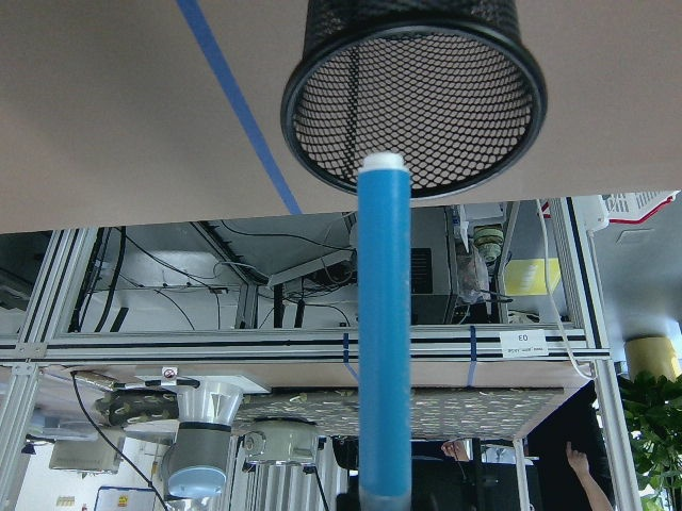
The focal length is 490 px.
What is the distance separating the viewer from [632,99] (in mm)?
294

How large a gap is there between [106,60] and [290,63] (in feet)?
0.350

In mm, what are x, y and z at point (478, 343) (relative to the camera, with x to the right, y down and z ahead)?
(273, 178, 974)

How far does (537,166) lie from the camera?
0.359 m

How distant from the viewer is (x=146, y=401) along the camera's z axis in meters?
1.333

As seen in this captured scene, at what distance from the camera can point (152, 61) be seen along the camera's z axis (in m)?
0.282

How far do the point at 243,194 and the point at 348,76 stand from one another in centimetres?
20.9

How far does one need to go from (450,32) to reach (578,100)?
192 mm

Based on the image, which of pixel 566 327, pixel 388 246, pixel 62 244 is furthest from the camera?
pixel 62 244

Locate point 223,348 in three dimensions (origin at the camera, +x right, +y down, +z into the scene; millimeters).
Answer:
(-251, 202, 1048)

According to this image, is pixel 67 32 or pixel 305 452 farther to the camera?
pixel 305 452

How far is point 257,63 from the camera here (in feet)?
0.919

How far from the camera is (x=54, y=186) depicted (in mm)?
410

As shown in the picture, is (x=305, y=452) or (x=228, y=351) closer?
(x=228, y=351)

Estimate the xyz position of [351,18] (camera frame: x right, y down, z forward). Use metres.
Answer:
(0.003, -0.073, 0.152)

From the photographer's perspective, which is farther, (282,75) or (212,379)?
(212,379)

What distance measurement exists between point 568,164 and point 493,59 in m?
0.191

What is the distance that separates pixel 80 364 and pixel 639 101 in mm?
1166

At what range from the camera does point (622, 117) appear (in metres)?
0.308

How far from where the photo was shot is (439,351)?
98.0 centimetres

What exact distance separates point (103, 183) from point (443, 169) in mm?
304

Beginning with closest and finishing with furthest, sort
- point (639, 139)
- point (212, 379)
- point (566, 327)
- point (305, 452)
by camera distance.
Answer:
point (639, 139) → point (566, 327) → point (212, 379) → point (305, 452)

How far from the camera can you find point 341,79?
21.7cm
